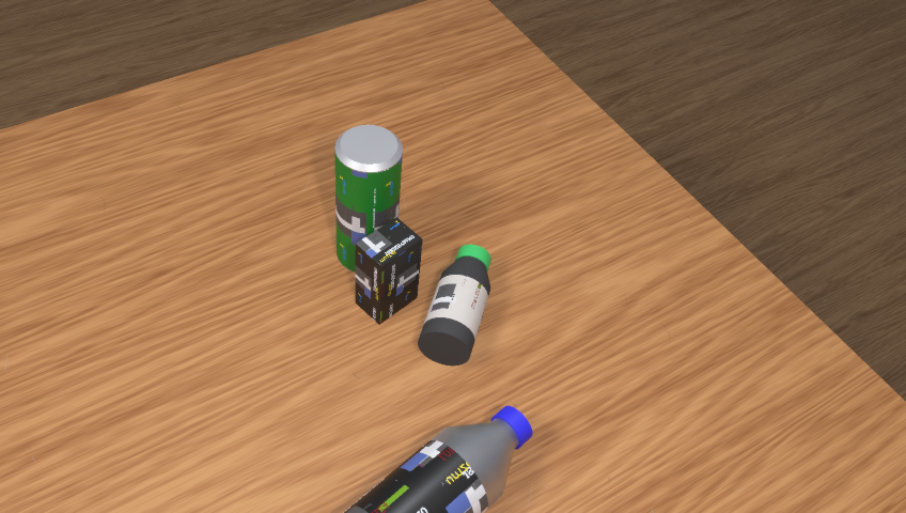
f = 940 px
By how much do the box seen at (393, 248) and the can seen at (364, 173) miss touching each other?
0.008 m.
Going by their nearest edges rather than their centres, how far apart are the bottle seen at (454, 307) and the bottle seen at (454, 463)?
0.058 m.
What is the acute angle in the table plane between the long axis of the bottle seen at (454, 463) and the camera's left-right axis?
45°.
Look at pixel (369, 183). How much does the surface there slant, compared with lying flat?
90°.
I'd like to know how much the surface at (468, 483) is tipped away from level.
33°.
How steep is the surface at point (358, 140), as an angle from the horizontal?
0°.
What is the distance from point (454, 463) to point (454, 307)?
0.149 m.
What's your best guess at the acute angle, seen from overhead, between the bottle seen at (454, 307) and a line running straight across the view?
75°.
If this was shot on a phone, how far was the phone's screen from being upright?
50°.
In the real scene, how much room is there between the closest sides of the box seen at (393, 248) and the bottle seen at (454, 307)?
0.016 m.
